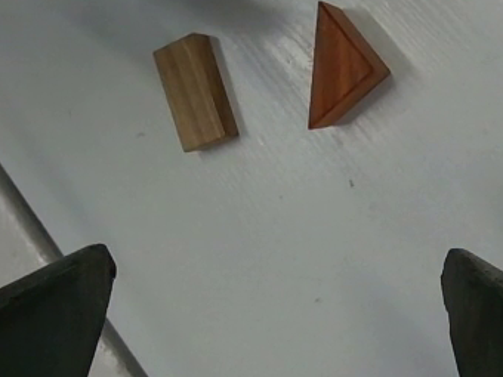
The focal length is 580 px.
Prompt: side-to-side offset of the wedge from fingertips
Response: Right: 1.0 inches

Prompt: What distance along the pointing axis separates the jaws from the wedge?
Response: 5.1 inches

